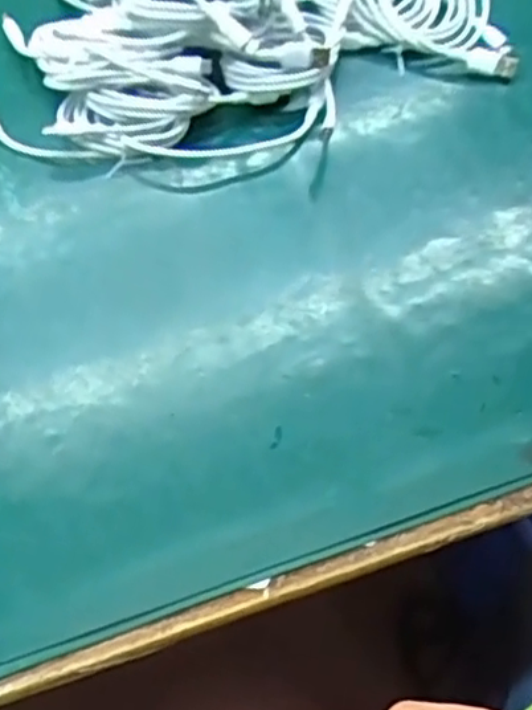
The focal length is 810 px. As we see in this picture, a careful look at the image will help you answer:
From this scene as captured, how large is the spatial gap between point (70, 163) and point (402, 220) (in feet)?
0.715

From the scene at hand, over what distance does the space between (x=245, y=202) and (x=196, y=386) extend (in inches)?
5.63

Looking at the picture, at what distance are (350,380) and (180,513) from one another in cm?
12.6

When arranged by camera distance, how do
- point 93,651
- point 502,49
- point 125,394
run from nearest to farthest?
1. point 93,651
2. point 125,394
3. point 502,49

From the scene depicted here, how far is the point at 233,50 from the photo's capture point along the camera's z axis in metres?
0.581

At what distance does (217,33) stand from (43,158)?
13.9 centimetres

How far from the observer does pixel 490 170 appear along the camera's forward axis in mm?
576

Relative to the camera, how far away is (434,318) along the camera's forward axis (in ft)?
1.632

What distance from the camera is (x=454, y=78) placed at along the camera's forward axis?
632 mm

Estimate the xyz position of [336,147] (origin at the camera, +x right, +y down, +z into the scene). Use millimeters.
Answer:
(44, -131, 573)

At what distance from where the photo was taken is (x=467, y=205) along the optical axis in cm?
54.7

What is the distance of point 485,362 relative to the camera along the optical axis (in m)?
0.485

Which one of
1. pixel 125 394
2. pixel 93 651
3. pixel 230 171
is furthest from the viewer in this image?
pixel 230 171

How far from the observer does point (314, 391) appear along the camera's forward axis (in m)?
0.466

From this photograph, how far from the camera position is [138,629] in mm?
378

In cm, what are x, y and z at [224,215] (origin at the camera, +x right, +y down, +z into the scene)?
(-2.9, -8.6, 54.2)

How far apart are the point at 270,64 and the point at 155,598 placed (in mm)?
371

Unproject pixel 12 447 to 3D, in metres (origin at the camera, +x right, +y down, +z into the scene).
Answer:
(-0.137, 0.050, 0.424)

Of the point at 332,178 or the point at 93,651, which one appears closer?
the point at 93,651

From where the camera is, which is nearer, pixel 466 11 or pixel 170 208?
pixel 170 208

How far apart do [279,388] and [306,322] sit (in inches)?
1.80

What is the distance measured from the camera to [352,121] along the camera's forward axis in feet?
1.918
